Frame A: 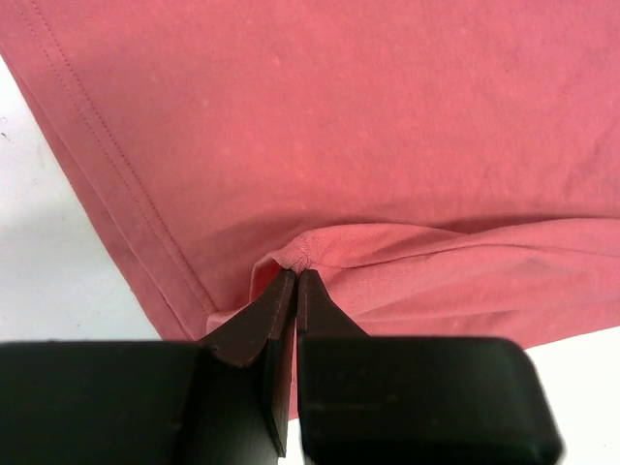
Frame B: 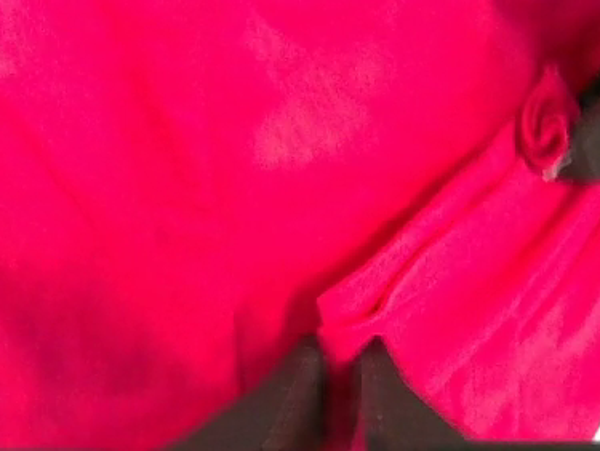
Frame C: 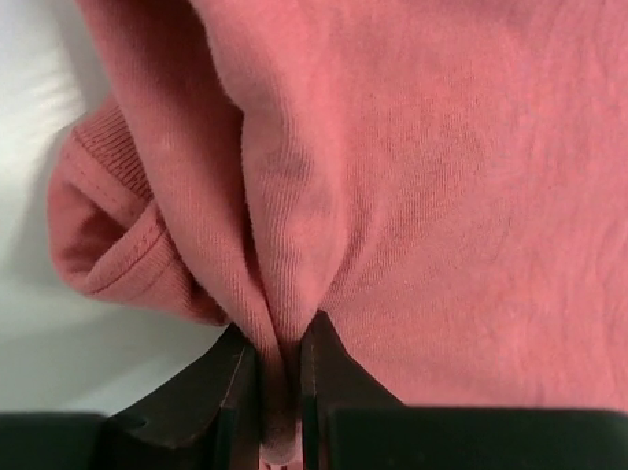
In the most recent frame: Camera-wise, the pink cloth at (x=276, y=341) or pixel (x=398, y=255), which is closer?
the pink cloth at (x=276, y=341)
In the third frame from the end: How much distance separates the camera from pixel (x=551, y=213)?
The depth is 206 millimeters.
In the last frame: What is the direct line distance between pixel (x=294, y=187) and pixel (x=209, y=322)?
It comes to 43 millimeters.
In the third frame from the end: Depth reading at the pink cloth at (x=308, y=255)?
Around 185 millimeters.
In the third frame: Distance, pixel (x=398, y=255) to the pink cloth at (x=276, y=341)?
About 54 millimeters.
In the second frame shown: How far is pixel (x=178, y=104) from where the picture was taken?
The camera is 132 millimeters from pixel (x=178, y=104).
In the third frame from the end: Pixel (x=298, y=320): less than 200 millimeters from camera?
Yes.
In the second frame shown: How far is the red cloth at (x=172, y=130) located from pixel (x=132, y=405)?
Roughly 59 millimeters in a straight line.
